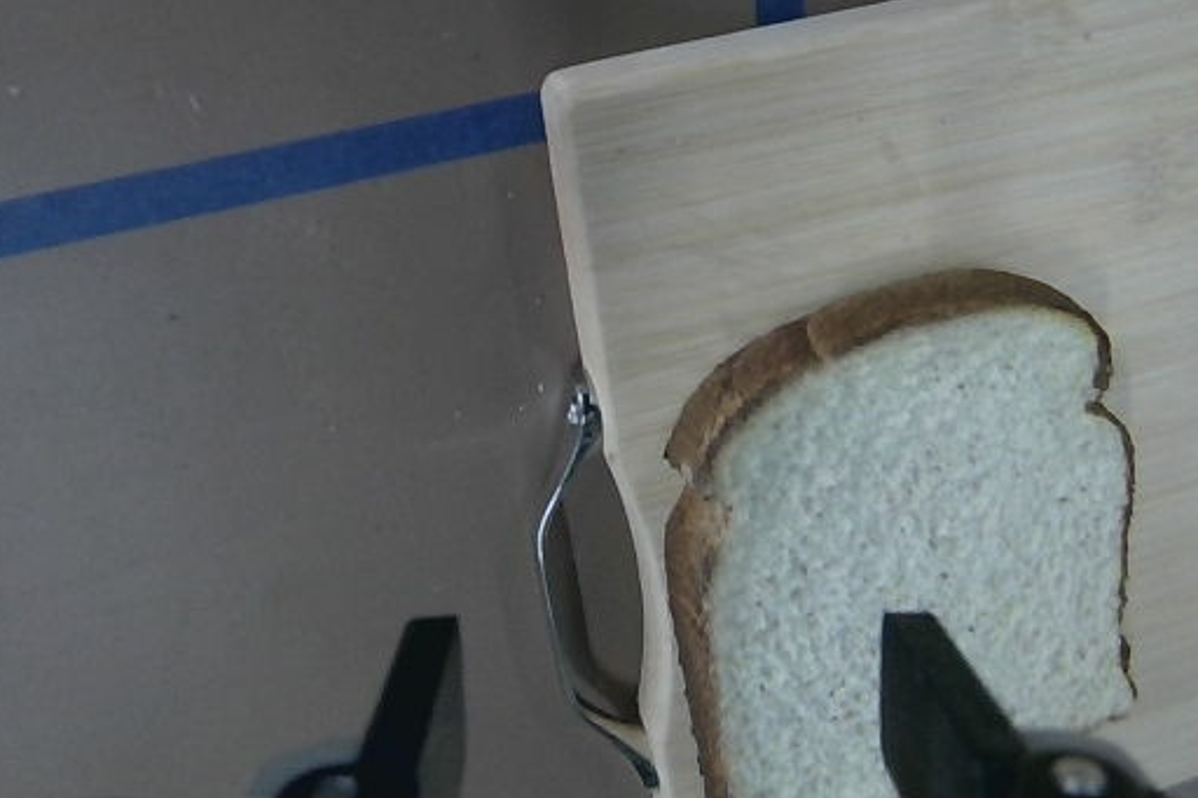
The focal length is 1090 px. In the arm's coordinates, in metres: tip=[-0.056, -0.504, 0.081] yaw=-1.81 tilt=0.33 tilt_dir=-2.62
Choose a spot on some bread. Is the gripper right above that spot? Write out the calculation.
Bread: pixel (913, 450)
Going straight down, the gripper lands at: (557, 426)
Offset right in the image ≈ 0.071 m
Offset up in the image ≈ -0.003 m
Image right, in the arm's axes = (cos(yaw), sin(yaw)) = (cos(-1.81), sin(-1.81)) = (-0.237, -0.972)
Image up, in the arm's axes = (-sin(yaw), cos(yaw)) = (0.972, -0.237)
Move = offset right · image right + offset up · image up = 0.071 · (-0.237, -0.972) + (-0.003) · (0.972, -0.237) = (-0.020, -0.068) m
Target = tip + move = (-0.056, -0.504) + (-0.020, -0.068) = (-0.076, -0.572) m
Distance to move = √((-0.020)² + (-0.068)²) = 0.071 m
Lined up (within 0.02 m)? 0.071 ≥ 0.02, so no
